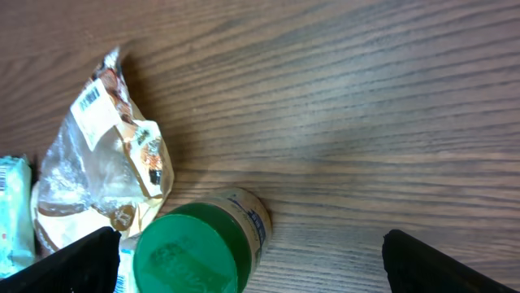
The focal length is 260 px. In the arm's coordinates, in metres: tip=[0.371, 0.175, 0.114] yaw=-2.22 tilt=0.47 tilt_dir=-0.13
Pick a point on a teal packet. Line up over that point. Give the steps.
Teal packet: pixel (17, 233)
Where the gripper would land: (294, 186)
Gap right in the picture: about -0.275 m
Gap up in the picture: about -0.059 m
Picture right, in the arm's axes = (cos(yaw), sin(yaw)) = (cos(-2.22), sin(-2.22)) = (-0.605, -0.797)
Picture up, in the arm's axes = (-sin(yaw), cos(yaw)) = (0.797, -0.605)
Move = gap right * picture right + gap up * picture up = -0.275 * (-0.605, -0.797) + (-0.059) * (0.797, -0.605) = (0.119, 0.255) m
Target = tip + move = (0.371, 0.175) + (0.119, 0.255) = (0.490, 0.430) m
Length of the move = sqrt(0.119^2 + 0.255^2) = 0.281 m
Lined up already (within 0.02 m)? 0.281 >= 0.02, so no
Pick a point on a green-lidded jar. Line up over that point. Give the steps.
Green-lidded jar: pixel (203, 244)
Where the gripper would land: (294, 186)
Gap right in the picture: about -0.039 m
Gap up in the picture: about -0.020 m
Picture right, in the arm's axes = (cos(yaw), sin(yaw)) = (cos(-2.22), sin(-2.22)) = (-0.605, -0.797)
Picture up, in the arm's axes = (-sin(yaw), cos(yaw)) = (0.797, -0.605)
Move = gap right * picture right + gap up * picture up = -0.039 * (-0.605, -0.797) + (-0.020) * (0.797, -0.605) = (0.008, 0.043) m
Target = tip + move = (0.371, 0.175) + (0.008, 0.043) = (0.379, 0.218) m
Length of the move = sqrt(0.008^2 + 0.043^2) = 0.044 m
Lined up already (within 0.02 m)? 0.044 >= 0.02, so no
